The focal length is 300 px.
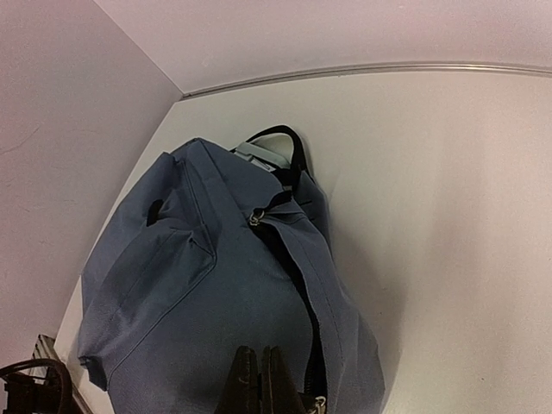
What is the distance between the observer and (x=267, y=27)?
18.69 inches

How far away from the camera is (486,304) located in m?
0.22

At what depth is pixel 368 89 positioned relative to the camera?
41.9cm

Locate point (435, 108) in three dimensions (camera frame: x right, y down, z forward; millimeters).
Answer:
(223, -133, 342)

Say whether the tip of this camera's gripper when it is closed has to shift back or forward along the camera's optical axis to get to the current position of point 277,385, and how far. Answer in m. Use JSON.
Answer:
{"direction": "back", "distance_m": 0.024}

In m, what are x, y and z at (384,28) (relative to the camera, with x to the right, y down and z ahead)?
(0.179, -0.281, 0.384)

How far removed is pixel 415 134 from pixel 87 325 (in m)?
0.41

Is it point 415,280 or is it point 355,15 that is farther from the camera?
point 355,15

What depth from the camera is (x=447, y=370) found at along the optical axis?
20.7 cm

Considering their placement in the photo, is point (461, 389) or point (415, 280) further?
point (415, 280)

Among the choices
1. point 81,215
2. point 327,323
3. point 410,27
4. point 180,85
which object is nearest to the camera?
point 327,323

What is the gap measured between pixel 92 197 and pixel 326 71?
1.909ft

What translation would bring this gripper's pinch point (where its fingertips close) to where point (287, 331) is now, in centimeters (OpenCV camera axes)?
(0.8, 1.7, 6.1)

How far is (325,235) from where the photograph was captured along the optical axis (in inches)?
12.60

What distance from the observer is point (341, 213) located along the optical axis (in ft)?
1.13

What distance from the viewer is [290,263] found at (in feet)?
0.59

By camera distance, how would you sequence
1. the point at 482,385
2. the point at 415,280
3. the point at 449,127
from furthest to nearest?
the point at 449,127 → the point at 415,280 → the point at 482,385

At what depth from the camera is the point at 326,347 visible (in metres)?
0.15

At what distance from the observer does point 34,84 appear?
46.0 centimetres

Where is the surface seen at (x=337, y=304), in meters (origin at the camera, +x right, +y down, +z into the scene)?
(0.040, 0.057, 0.166)

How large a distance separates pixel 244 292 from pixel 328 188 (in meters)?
0.23

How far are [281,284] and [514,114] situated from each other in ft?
1.18

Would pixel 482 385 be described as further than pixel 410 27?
No

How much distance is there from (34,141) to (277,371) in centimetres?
67.8

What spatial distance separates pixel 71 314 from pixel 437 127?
777 millimetres

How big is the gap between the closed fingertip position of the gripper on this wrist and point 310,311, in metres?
0.07

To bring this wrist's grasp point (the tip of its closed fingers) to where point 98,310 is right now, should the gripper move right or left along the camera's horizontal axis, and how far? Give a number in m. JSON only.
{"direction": "left", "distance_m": 0.141}
